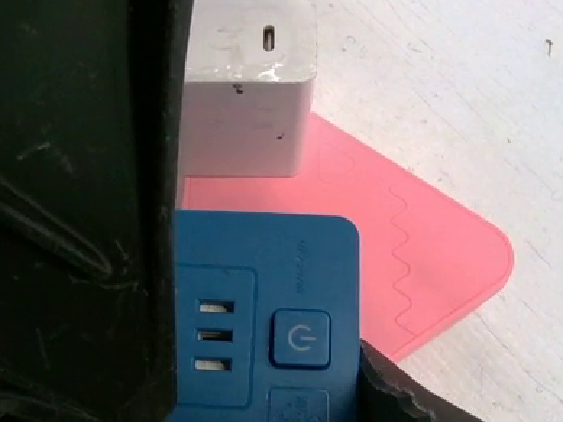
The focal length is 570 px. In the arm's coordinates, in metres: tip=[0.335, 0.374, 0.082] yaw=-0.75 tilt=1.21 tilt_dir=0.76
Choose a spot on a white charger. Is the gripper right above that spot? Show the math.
White charger: pixel (251, 65)
Spot straight below the gripper: (225, 353)
Offset right in the picture ≈ 0.003 m
Offset up in the picture ≈ 0.072 m
Picture right, in the arm's axes = (cos(yaw), sin(yaw)) = (cos(-0.75), sin(-0.75)) = (0.732, -0.682)
Picture up, in the arm's axes = (-sin(yaw), cos(yaw)) = (0.682, 0.732)
Move = offset right × picture right + offset up × picture up = 0.003 × (0.732, -0.682) + 0.072 × (0.682, 0.732) = (0.051, 0.051) m
Target = tip + move = (0.335, 0.374) + (0.051, 0.051) = (0.386, 0.425) m
Distance to move = √(0.051² + 0.051²) = 0.072 m
Lined up (within 0.02 m)? 0.072 ≥ 0.02, so no
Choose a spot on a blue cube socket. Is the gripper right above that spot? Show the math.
Blue cube socket: pixel (267, 282)
Spot straight below the gripper: (225, 353)
Offset right in the picture ≈ 0.006 m
Offset up in the picture ≈ 0.010 m
Picture right, in the arm's axes = (cos(yaw), sin(yaw)) = (cos(-0.75), sin(-0.75)) = (0.732, -0.682)
Picture up, in the arm's axes = (-sin(yaw), cos(yaw)) = (0.682, 0.732)
Move = offset right × picture right + offset up × picture up = 0.006 × (0.732, -0.682) + 0.010 × (0.682, 0.732) = (0.011, 0.003) m
Target = tip + move = (0.335, 0.374) + (0.011, 0.003) = (0.346, 0.377) m
Distance to move = √(0.011² + 0.003²) = 0.011 m
Lined up (within 0.02 m)? 0.011 < 0.02, so yes
